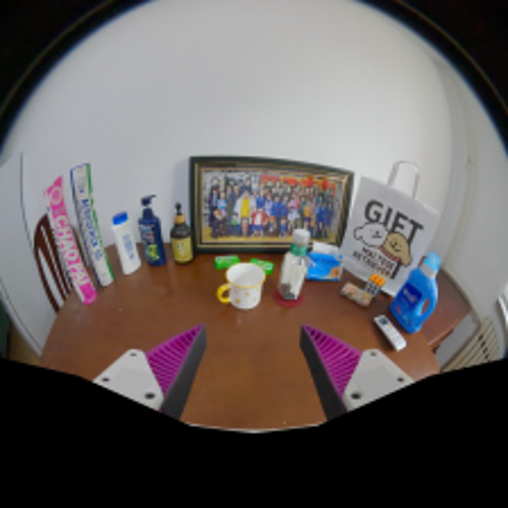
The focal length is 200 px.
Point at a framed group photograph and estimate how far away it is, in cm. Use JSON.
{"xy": [271, 200], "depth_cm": 67.5}
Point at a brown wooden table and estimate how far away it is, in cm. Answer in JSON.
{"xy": [227, 363], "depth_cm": 36.9}
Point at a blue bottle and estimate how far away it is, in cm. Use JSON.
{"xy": [418, 293], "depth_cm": 40.6}
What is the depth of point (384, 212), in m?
0.522
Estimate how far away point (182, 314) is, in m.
0.471
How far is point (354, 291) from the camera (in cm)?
56.8
